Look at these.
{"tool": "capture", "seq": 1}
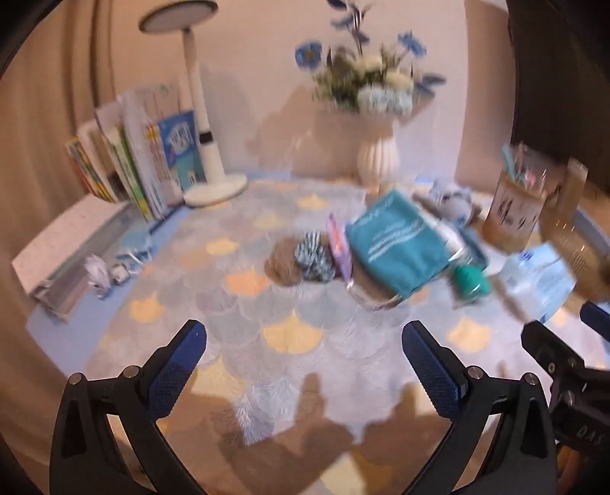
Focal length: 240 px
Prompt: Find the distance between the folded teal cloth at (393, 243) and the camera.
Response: 25.0 cm

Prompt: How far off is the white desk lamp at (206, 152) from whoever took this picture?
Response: 46.9 cm

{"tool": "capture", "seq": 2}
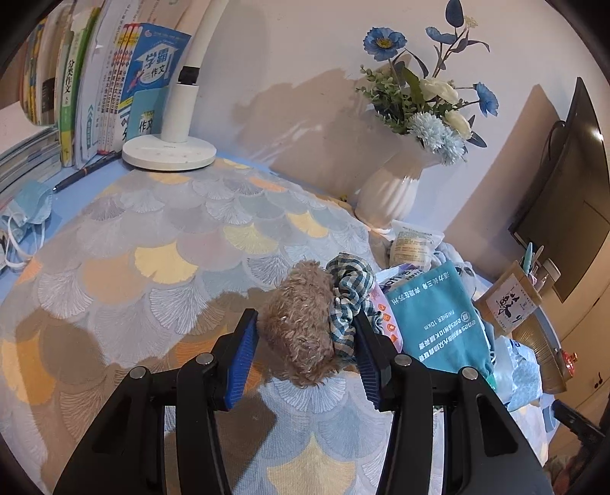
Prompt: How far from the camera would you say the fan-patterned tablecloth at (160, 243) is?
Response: 17.1 cm

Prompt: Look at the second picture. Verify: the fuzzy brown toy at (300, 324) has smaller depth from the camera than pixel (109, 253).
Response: yes

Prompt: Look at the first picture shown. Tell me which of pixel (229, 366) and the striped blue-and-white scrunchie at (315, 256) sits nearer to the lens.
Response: pixel (229, 366)

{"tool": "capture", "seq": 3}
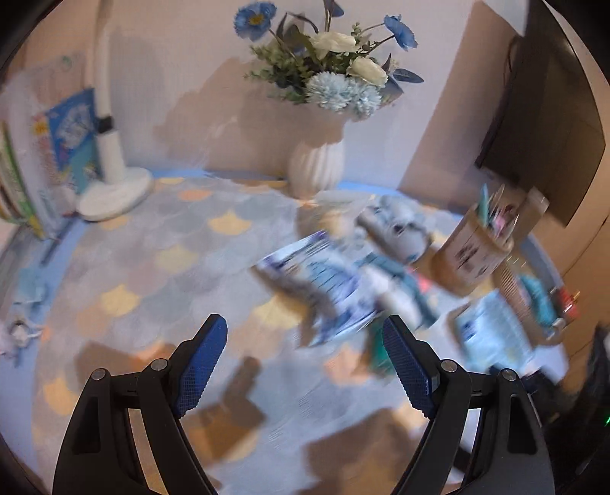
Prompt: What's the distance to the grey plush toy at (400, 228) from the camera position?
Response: 31.8 cm

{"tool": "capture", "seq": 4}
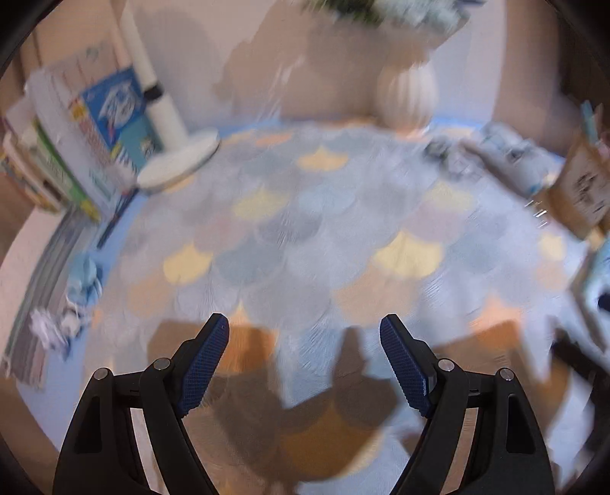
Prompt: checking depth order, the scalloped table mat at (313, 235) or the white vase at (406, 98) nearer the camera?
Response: the scalloped table mat

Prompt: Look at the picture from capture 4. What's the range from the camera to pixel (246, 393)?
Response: 12.5 cm

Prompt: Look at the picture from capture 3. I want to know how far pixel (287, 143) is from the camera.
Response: 40.2 cm

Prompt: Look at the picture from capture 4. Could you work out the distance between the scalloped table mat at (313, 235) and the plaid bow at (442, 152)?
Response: 19.2 cm

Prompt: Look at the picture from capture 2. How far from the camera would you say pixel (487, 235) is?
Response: 50.0 cm

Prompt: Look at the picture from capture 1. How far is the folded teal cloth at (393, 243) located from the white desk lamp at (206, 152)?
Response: 44.9 cm

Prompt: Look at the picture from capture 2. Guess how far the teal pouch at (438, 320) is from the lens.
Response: 17.1 cm

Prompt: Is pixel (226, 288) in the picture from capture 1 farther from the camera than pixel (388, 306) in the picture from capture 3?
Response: yes

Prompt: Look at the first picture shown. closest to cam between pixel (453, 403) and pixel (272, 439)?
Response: pixel (453, 403)

